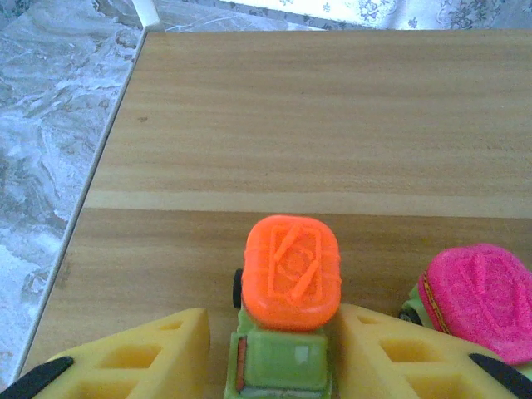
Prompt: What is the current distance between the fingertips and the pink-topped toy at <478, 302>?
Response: 5.4 centimeters

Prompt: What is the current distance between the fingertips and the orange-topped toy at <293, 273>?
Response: 2.2 centimeters

